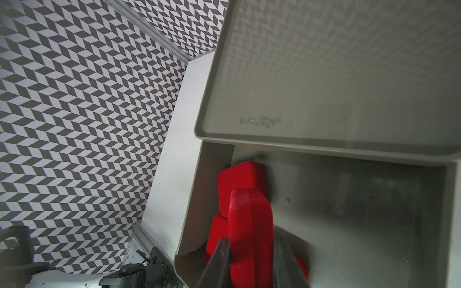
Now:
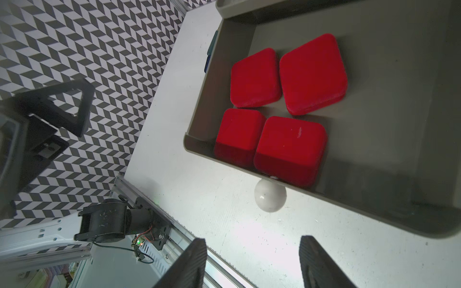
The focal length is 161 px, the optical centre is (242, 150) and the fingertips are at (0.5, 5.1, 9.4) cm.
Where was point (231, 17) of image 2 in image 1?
[209, 142]
